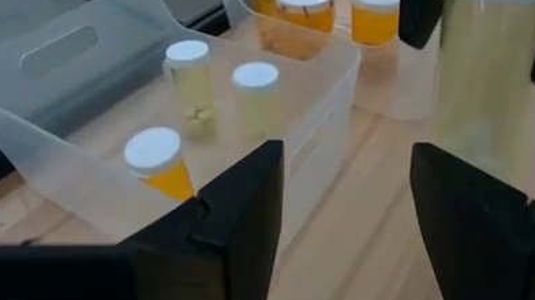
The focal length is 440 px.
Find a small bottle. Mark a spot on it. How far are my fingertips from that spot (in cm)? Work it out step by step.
Where the fingertips would meet: pixel (356, 168), depth: about 11.0 cm
Small bottle: pixel (186, 56), depth: about 26.9 cm
Ahead = object depth - fingertip depth = 26.9 - 11.0 = 15.9 cm
Right of the fingertips: about -8.9 cm
Down from the fingertips: about -4.0 cm
Total distance = sqrt(ahead^2 + right^2 + down^2) = sqrt(15.9^2 + (-8.9)^2 + (-4.0)^2) = 18.7 cm
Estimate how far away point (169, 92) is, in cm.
35.0
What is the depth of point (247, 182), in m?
0.08
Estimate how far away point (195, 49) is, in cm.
27.4
